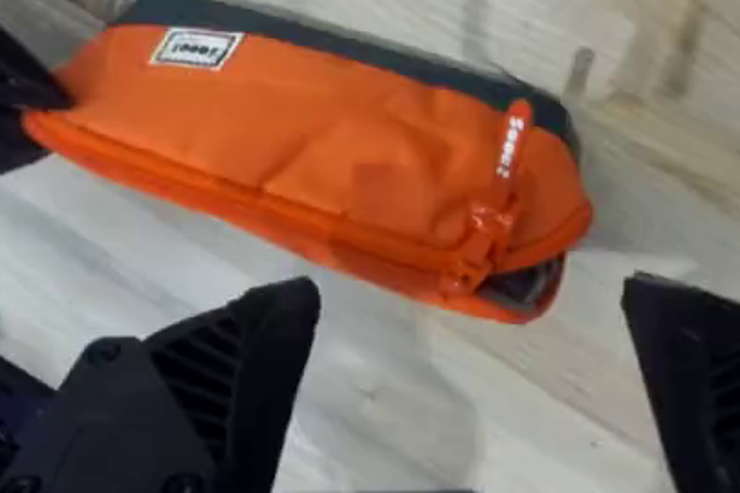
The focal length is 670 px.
Work out how long the bag located at (378, 156) is. 8.9 inches.
Camera distance of the small white label located at (198, 48)? 10.8 inches.
